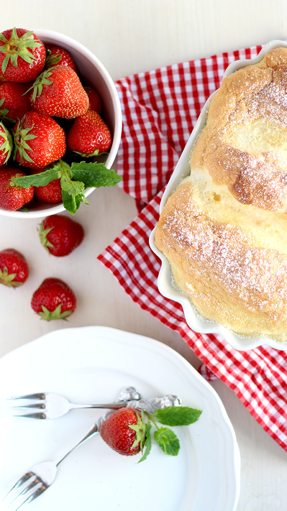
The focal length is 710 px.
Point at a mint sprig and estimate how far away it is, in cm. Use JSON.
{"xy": [72, 181], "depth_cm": 53.8}
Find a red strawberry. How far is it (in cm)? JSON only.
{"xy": [59, 93], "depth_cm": 51.1}
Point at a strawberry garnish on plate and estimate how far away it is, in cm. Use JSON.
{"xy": [139, 428], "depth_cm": 59.8}
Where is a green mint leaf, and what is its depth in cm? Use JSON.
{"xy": [94, 174], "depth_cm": 53.3}
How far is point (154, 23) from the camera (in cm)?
62.4
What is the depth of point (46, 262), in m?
0.648
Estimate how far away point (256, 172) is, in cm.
49.9
